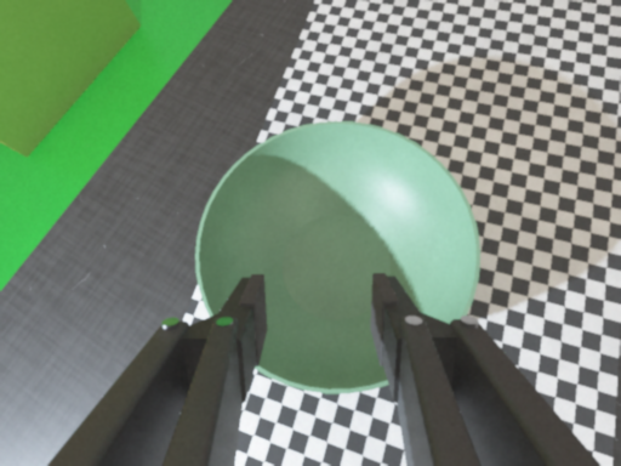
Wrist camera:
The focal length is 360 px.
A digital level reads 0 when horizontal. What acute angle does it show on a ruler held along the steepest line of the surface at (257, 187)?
63 degrees.

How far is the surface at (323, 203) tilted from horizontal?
30 degrees.

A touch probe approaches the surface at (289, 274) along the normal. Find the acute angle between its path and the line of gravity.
1 degree.

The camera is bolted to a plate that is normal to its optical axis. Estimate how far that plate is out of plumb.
70 degrees.

